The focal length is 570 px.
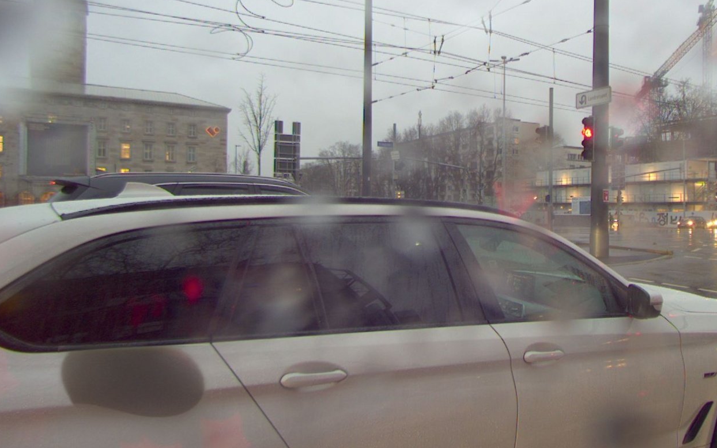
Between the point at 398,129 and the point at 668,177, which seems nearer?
the point at 398,129

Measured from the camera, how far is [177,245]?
201cm

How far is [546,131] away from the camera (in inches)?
609

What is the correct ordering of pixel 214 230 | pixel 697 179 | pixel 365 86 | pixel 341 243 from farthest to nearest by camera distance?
pixel 697 179, pixel 365 86, pixel 341 243, pixel 214 230

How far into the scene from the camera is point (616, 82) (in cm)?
1352

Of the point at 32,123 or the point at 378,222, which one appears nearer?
the point at 378,222

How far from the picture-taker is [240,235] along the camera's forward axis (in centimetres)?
210

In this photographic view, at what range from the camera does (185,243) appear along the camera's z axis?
79.9 inches

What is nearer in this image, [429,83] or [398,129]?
[429,83]

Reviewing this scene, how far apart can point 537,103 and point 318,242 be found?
13687 mm

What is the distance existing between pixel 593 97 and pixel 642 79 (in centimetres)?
126

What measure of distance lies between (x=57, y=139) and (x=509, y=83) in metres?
45.5

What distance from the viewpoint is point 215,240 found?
207cm

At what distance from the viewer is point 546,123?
15650 millimetres

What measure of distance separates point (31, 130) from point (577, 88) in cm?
4748

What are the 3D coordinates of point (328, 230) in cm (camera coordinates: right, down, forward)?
(-11, 2, 221)

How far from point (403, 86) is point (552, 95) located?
368 inches

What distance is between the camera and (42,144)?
49.4 m

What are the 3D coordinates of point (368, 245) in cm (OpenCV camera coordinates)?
(4, 8, 230)

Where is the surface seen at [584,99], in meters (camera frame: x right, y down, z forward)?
(5.90, -3.13, 14.15)

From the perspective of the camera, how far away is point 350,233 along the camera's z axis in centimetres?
226

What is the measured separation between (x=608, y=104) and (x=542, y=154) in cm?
234

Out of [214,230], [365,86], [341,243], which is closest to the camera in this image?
[214,230]
